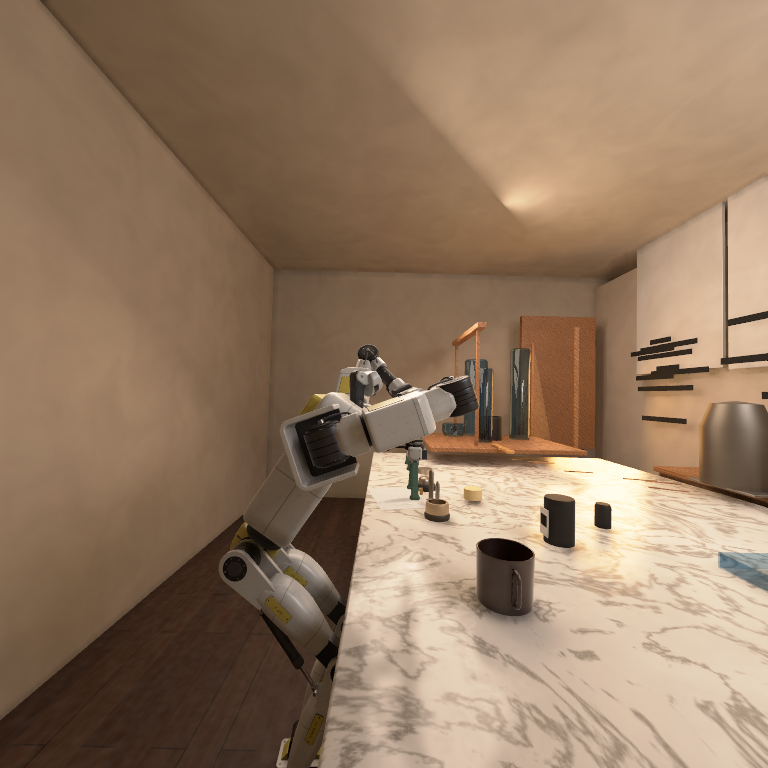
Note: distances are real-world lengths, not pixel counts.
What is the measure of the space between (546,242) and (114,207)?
11.850 ft

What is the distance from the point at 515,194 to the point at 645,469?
9.954ft

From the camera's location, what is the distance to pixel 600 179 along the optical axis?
2575 millimetres

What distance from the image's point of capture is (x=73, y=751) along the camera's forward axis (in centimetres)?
128.6

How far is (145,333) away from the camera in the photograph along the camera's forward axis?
2.186 meters

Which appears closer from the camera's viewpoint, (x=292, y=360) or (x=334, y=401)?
(x=334, y=401)

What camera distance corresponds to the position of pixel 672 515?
1819 millimetres

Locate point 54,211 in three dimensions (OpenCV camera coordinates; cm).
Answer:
(-146.8, -76.9, 156.9)

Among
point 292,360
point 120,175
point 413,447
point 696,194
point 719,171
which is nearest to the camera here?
point 413,447

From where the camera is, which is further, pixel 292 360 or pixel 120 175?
pixel 292 360

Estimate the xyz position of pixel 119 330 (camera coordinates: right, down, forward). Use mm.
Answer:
(-1481, -300, 1972)

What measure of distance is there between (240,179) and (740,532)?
3688mm

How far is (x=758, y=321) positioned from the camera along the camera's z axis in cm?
250.2

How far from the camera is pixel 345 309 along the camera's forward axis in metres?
4.615

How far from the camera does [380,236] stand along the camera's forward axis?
3.594 m

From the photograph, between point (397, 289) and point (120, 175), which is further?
point (397, 289)

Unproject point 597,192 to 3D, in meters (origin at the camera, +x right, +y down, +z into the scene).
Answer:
(1.659, -1.488, 2.736)

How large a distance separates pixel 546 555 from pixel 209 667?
5.449 ft

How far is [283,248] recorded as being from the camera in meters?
3.957

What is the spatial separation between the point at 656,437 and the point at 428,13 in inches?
151.96

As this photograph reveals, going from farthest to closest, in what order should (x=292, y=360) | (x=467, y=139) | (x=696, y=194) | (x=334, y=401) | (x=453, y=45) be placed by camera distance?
(x=292, y=360) > (x=696, y=194) > (x=467, y=139) > (x=453, y=45) > (x=334, y=401)

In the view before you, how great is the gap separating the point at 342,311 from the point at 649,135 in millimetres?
3330

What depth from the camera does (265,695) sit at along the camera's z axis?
1546 mm
